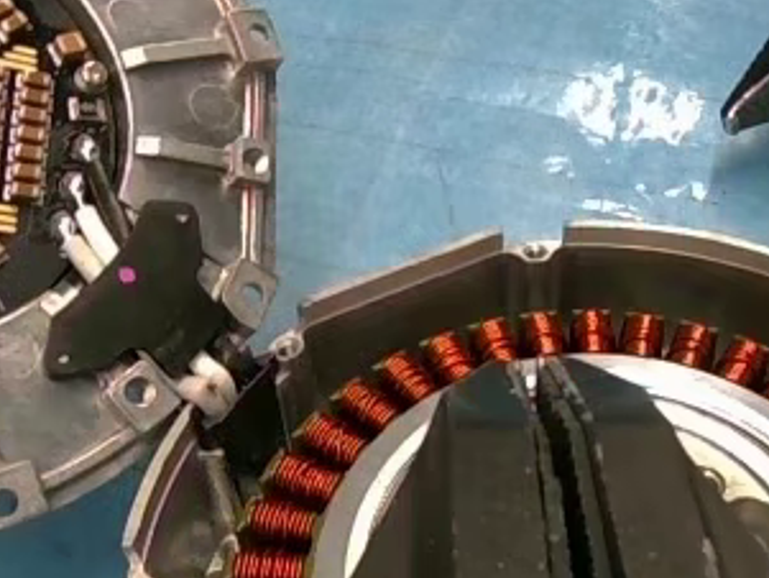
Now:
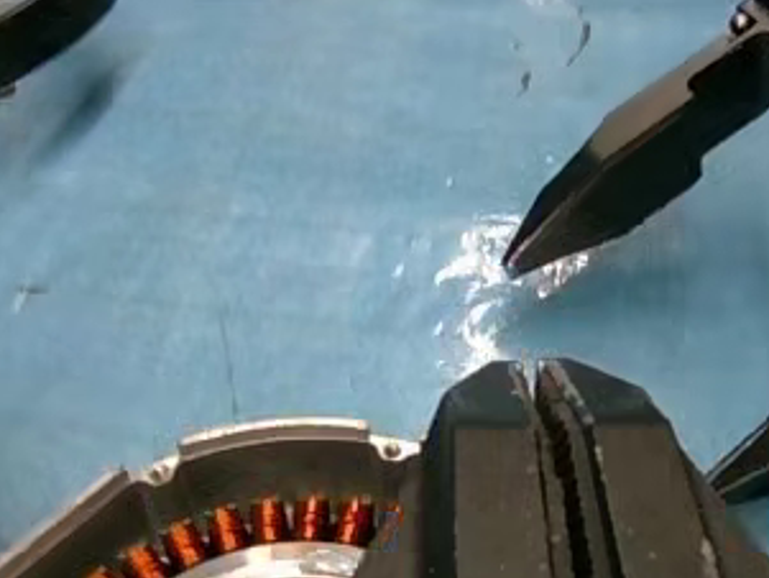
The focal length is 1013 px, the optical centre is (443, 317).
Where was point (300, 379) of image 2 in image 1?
[526, 227]
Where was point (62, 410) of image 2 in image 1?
hidden
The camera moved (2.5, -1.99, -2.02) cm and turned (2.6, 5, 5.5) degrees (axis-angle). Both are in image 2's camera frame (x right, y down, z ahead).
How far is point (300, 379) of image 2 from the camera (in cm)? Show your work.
Match in image 1: (526, 227)
Lens distortion: small
Without the rotation = (526, 227) rotated by (-2.6, -5, -5.5) degrees = (431, 270)
Shift in x = 431 - 300 = 131 px
Pixels from centre = 431 - 443 = -12 px
Depth = (focal length · move right - pixels from centre · move ahead) / shift = (1013 · 2.5 - (-12) · (-2.02)) / 131 = (2532.5 - 24.24) / 131 = 2508.26 / 131 = 19.1 cm
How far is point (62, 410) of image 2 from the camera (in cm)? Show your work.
Match in image 1: hidden, so can't triangulate
Depth by eye ≈ 18.4 cm
